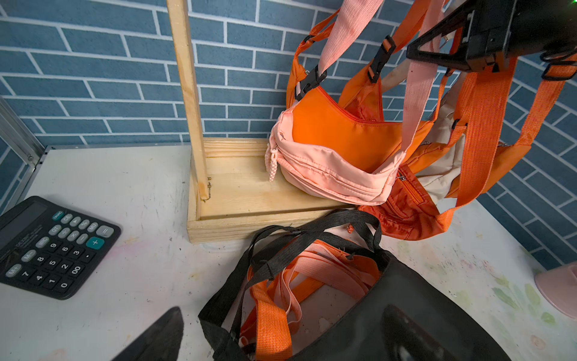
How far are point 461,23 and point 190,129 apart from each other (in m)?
0.362

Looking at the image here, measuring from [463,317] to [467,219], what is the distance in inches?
18.08

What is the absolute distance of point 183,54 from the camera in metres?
0.247

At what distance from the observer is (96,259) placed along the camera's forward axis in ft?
1.046

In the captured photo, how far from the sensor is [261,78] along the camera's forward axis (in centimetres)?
50.3

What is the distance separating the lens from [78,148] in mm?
485

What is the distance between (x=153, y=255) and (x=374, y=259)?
0.383 meters

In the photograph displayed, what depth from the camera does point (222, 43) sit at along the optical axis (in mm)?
429

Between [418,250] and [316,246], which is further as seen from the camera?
[418,250]

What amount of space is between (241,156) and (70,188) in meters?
0.343

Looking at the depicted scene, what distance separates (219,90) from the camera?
1.629 ft

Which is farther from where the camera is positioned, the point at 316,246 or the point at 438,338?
the point at 316,246

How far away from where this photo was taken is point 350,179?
334 mm

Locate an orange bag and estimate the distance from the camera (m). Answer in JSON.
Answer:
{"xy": [337, 131], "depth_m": 0.433}

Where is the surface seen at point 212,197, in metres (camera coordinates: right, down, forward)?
(-0.149, 0.010, 0.433)

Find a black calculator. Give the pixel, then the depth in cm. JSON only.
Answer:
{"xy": [53, 246], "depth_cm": 31.0}

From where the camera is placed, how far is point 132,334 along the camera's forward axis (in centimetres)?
27.8

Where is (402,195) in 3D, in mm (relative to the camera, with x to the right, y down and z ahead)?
(220, 4, 370)

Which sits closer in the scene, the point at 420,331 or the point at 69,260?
the point at 420,331

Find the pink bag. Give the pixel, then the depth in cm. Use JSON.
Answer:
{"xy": [331, 175], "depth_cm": 35.1}
